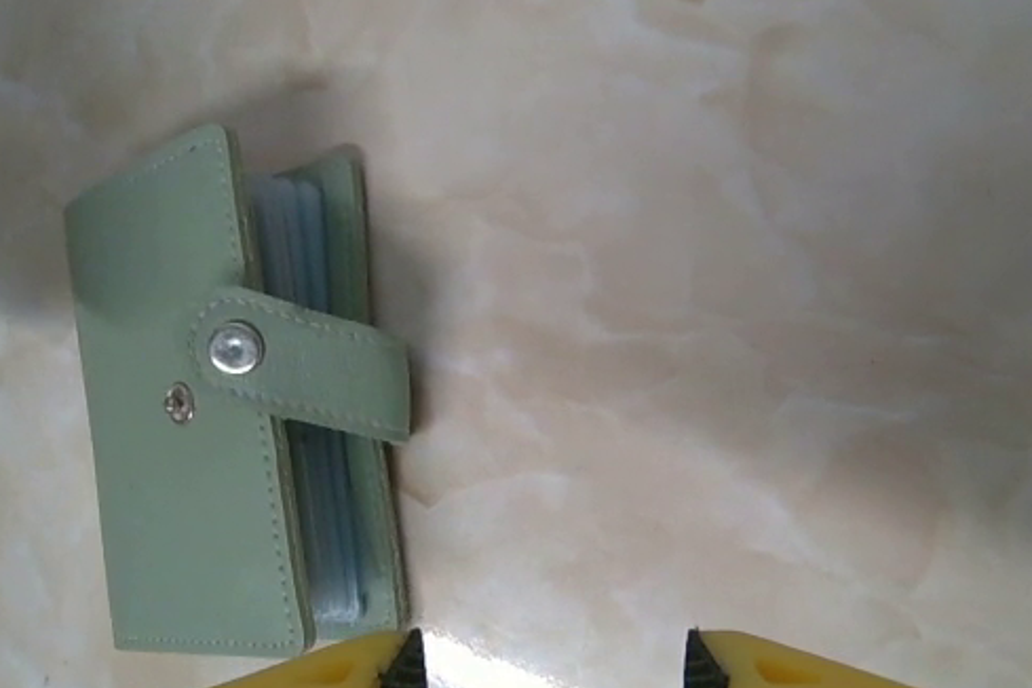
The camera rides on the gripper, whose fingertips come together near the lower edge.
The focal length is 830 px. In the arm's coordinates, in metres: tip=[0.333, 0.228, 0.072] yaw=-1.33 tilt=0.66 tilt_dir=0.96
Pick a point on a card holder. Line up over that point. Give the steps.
Card holder: pixel (247, 391)
Spot straight below the gripper: (710, 563)
Offset right in the image ≈ -0.076 m
Offset up in the image ≈ 0.031 m
Image right, in the arm's axes = (cos(yaw), sin(yaw)) = (cos(-1.33), sin(-1.33)) = (0.238, -0.971)
Image up, in the arm's axes = (-sin(yaw), cos(yaw)) = (0.971, 0.238)
Move = offset right * image right + offset up * image up = -0.076 * (0.238, -0.971) + 0.031 * (0.971, 0.238) = (0.012, 0.081) m
Goal = tip + move = (0.333, 0.228) + (0.012, 0.081) = (0.345, 0.309) m
Distance to move = sqrt(0.012^2 + 0.081^2) = 0.082 m
Lined up before moving (within 0.02 m)? 0.082 >= 0.02, so no
